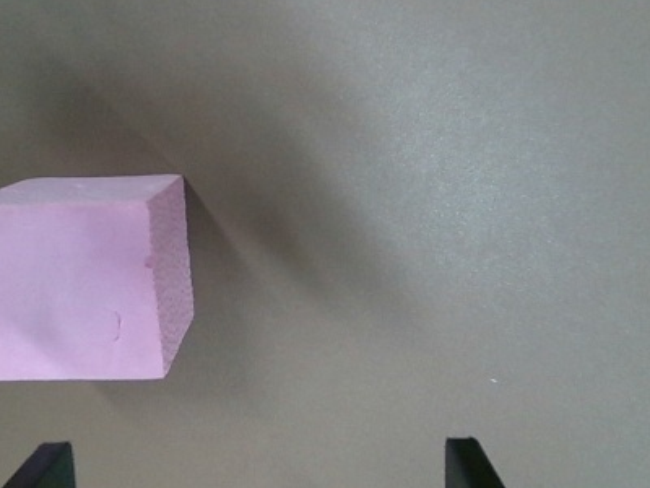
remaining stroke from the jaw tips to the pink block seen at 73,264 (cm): 3.9
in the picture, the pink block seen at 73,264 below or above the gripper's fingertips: above
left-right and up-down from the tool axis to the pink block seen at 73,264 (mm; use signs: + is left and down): [+61, -41]
